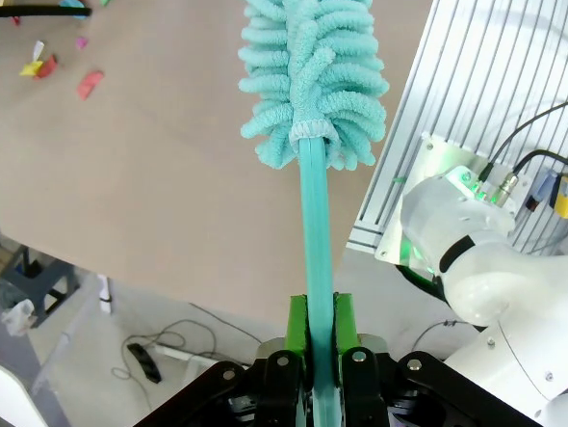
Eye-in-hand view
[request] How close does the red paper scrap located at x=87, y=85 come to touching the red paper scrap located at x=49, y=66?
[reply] 4.8 centimetres.
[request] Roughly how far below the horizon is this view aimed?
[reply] 63 deg.
